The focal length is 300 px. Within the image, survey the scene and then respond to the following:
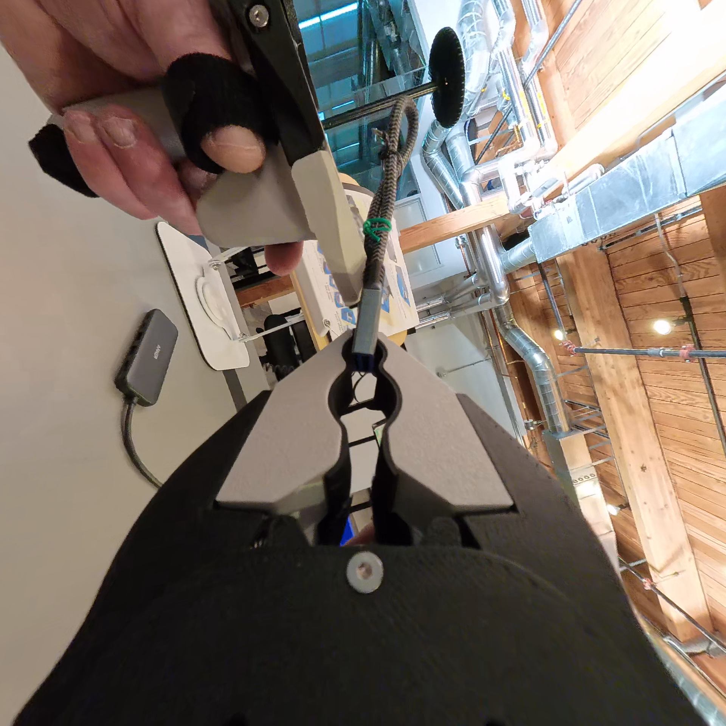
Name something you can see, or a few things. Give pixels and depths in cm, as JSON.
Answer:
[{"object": "grey hub", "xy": [147, 356], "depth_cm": 30.1}, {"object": "worktop", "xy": [59, 393], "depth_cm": 21.7}]

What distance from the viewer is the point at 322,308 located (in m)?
0.455

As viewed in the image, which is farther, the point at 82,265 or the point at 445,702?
the point at 82,265

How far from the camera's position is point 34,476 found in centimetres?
18.6

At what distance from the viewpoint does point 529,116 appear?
2.470 m

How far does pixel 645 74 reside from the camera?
1.614m

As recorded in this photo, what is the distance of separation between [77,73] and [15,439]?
0.647 feet

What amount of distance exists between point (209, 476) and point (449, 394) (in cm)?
6.8

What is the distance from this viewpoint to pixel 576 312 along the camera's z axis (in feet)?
9.694

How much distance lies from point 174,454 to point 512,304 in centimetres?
447.5

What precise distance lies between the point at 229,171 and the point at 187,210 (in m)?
0.049

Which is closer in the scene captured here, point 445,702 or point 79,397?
point 445,702

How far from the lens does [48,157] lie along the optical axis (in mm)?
129

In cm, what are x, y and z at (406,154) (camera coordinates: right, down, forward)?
(2.2, -10.4, 15.2)

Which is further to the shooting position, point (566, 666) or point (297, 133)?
point (297, 133)

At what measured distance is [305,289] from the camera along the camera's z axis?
1.505 feet

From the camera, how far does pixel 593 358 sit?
293.0 cm

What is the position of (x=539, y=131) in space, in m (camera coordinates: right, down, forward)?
(1.516, -1.989, 2.612)
